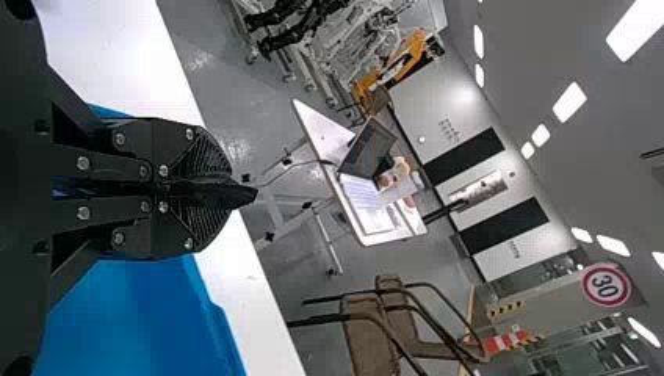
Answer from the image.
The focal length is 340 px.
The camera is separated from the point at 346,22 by 4.87 m.
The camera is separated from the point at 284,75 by 3.61 m.
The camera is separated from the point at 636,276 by 5.81 m.
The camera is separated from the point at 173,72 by 0.57 m.
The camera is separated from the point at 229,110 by 2.42 m.
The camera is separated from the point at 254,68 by 3.18 m.
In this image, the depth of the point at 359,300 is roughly 1.50 m.
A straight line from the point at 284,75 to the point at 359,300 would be 2.78 m long.
